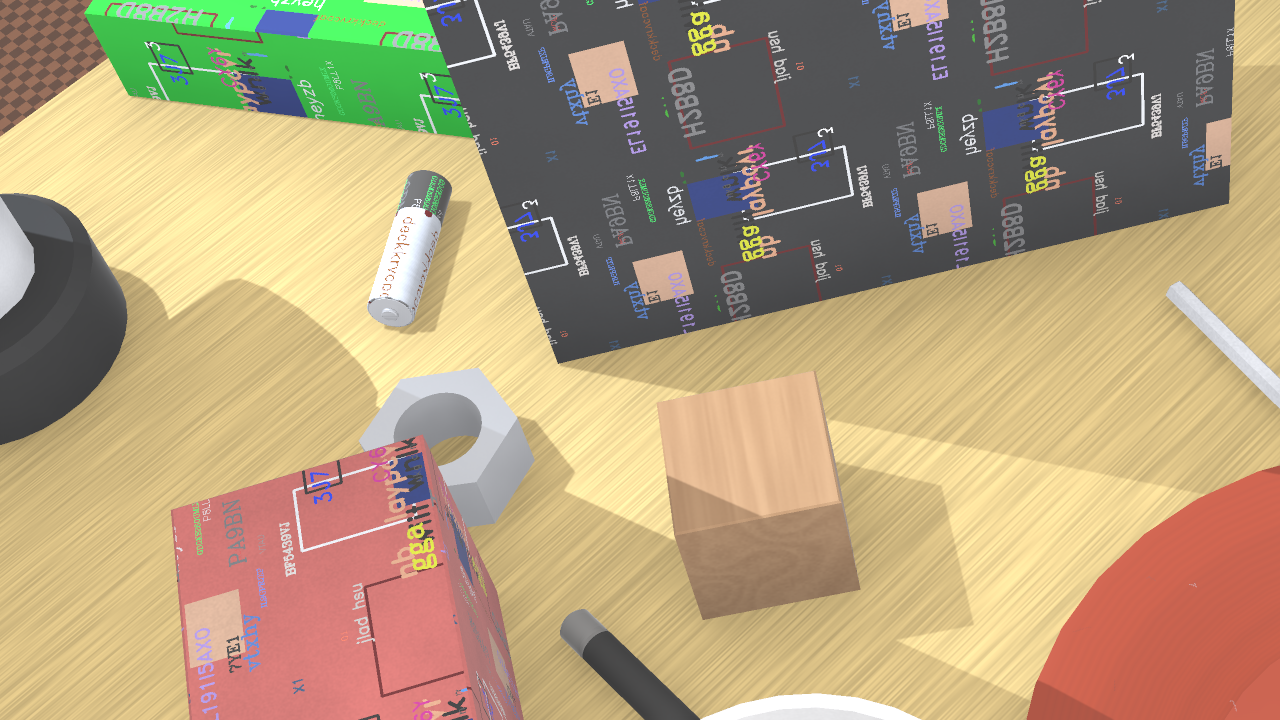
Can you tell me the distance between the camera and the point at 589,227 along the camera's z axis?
0.564 m

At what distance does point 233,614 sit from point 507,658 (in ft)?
0.275

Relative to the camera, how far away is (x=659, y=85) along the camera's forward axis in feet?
1.733

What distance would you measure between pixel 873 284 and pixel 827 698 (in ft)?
0.703

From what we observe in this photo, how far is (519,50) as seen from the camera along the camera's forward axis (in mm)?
513

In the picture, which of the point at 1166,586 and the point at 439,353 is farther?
the point at 439,353

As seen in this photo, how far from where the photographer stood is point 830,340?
59.3cm

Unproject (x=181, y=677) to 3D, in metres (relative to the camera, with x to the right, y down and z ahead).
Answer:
(-0.122, 0.085, 0.566)

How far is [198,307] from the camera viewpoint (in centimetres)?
64.8

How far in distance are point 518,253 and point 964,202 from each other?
0.122 m

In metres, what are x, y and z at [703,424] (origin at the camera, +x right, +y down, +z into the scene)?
(0.016, 0.016, 0.532)

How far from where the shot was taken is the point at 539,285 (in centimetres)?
57.9

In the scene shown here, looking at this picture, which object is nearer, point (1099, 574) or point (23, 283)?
point (1099, 574)

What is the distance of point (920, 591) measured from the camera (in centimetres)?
53.8

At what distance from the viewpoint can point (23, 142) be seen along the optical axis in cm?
71.1

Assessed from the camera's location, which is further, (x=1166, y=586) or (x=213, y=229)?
(x=213, y=229)

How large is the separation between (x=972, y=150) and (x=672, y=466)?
0.394 ft
